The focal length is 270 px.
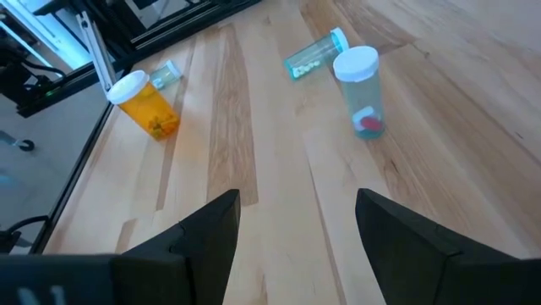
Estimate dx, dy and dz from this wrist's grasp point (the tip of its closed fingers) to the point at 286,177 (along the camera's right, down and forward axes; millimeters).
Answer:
(-1, -1, 100)

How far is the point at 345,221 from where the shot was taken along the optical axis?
169 millimetres

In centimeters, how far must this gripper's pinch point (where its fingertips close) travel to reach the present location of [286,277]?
7.6

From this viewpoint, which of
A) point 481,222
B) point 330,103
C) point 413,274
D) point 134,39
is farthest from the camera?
point 134,39

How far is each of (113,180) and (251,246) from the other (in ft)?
0.658

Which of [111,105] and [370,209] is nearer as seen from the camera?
[370,209]

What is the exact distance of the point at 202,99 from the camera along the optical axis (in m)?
0.334

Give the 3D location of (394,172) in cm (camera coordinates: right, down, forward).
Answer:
(7.8, 1.2, 17.7)

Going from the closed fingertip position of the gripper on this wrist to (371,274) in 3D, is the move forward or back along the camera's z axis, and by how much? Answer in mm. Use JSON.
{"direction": "forward", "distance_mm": 36}

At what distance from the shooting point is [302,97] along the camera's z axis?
0.261 metres

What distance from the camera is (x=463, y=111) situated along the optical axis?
0.185 metres

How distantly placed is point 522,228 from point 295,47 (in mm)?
271

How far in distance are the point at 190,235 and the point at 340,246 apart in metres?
0.117

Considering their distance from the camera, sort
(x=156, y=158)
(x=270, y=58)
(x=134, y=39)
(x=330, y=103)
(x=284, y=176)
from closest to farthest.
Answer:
(x=284, y=176) < (x=330, y=103) < (x=156, y=158) < (x=270, y=58) < (x=134, y=39)

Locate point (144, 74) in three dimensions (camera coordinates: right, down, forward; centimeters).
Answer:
(-13.4, -8.2, 27.8)

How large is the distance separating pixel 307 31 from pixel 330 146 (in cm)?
19.4

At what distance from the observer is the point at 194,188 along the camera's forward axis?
240 millimetres

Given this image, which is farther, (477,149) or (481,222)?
(477,149)

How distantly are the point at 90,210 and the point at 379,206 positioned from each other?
0.300 m

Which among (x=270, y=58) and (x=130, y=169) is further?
(x=270, y=58)

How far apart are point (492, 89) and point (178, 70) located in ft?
1.217

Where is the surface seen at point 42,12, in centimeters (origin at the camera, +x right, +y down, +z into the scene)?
(-259.0, -157.8, 302.1)

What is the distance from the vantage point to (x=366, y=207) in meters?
0.095

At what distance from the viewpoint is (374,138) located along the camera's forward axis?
0.654 feet

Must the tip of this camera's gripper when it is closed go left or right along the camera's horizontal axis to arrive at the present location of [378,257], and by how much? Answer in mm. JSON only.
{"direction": "right", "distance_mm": 23}

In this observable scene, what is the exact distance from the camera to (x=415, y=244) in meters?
0.068

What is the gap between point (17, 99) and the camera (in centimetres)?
54.3
